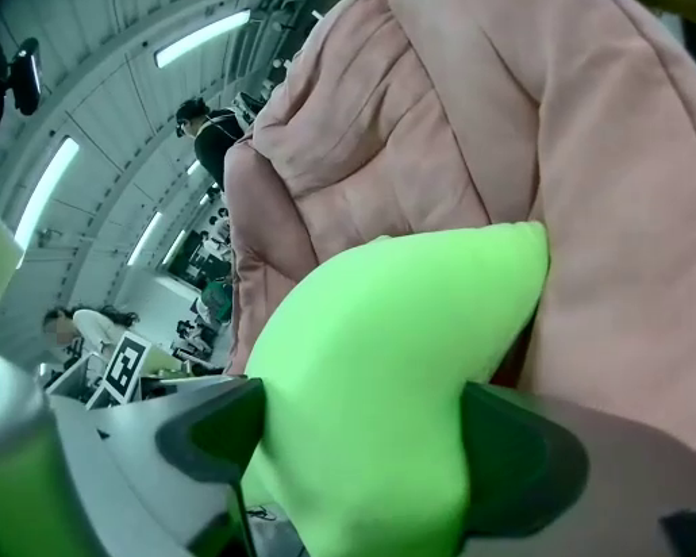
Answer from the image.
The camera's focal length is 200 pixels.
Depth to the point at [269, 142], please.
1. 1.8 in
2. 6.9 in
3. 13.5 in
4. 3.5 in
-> 3
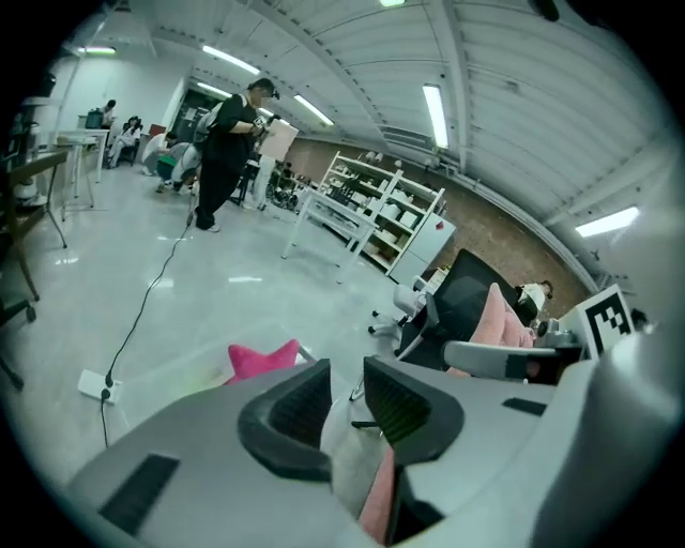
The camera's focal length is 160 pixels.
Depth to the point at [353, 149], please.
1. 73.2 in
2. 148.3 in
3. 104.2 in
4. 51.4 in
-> 2
